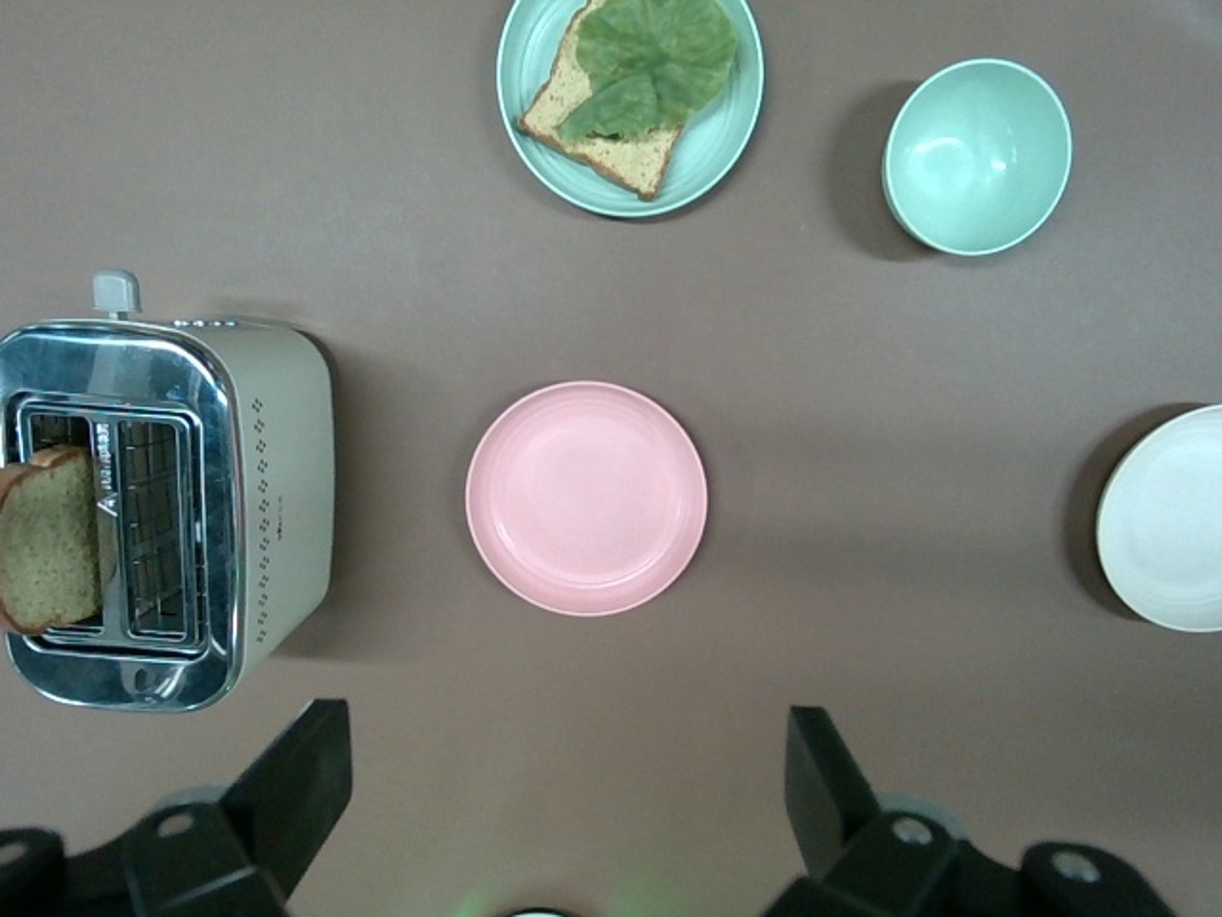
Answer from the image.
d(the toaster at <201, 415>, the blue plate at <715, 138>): 41.1 cm.
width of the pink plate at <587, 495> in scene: 19.8 cm.
